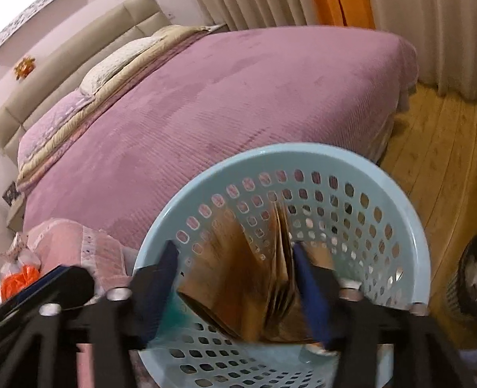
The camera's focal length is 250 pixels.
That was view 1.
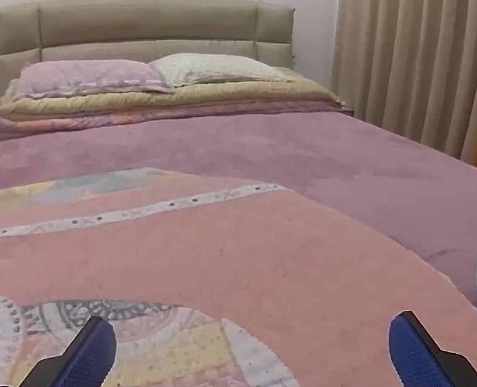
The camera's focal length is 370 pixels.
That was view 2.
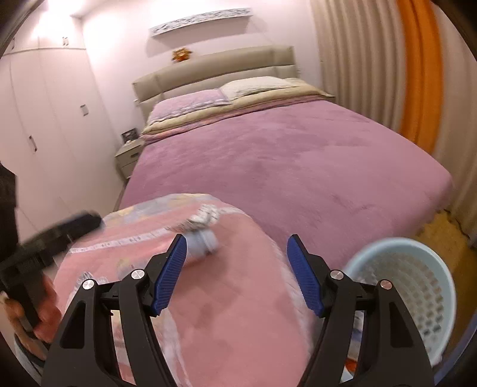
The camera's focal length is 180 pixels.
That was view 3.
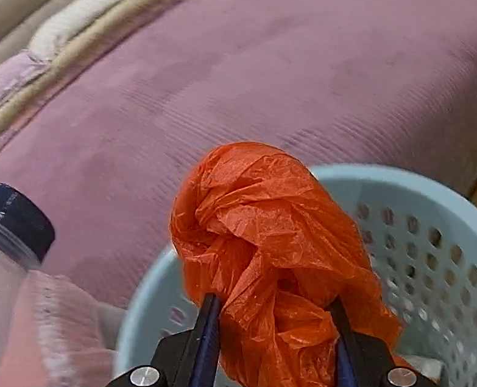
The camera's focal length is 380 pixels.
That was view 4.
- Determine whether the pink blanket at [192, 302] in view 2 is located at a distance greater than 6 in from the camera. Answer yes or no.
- yes
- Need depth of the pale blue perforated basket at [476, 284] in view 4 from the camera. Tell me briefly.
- Roughly 7.8 in from the viewpoint.
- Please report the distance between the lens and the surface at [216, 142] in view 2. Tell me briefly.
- That's 49.0 in.
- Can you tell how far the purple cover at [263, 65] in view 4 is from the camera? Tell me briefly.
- Around 30.7 in.
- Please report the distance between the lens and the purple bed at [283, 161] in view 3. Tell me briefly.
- Around 30.1 in.
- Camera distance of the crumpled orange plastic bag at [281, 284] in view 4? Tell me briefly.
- It's roughly 4.5 in from the lens.
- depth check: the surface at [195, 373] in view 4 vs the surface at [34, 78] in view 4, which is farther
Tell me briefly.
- I think the surface at [34, 78] in view 4.
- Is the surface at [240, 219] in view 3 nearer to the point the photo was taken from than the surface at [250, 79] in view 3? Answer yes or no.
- yes
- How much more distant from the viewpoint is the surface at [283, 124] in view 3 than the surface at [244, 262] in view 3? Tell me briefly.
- It's 33.1 in farther away.
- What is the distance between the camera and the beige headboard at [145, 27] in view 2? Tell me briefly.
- 74.5 in, roughly.
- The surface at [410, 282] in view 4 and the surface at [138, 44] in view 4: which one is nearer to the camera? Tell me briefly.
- The surface at [410, 282] in view 4.
